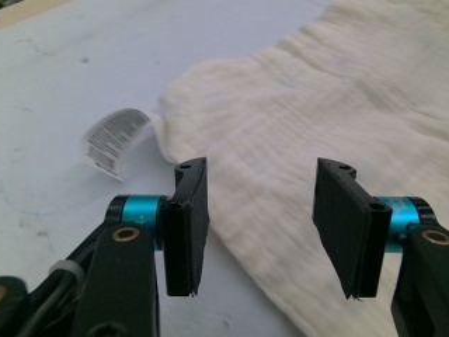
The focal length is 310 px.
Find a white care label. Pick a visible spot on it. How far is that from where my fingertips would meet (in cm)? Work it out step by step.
Where the fingertips would meet: at (259, 188), depth ≈ 11.4 cm
White care label: at (110, 136), depth ≈ 18.5 cm
Forward = object depth - fingertip depth = 18.5 - 11.4 = 7.1 cm
Right of the fingertips ≈ -8.4 cm
Down from the fingertips ≈ -2.7 cm
Straight-line distance = sqrt(forward^2 + right^2 + down^2) = sqrt(7.1^2 + (-8.4)^2 + (-2.7)^2) = 11.3 cm
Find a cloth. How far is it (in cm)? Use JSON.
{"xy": [389, 93], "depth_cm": 21.1}
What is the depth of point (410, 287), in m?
0.067
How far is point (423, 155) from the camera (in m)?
0.181
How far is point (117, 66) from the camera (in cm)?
23.4
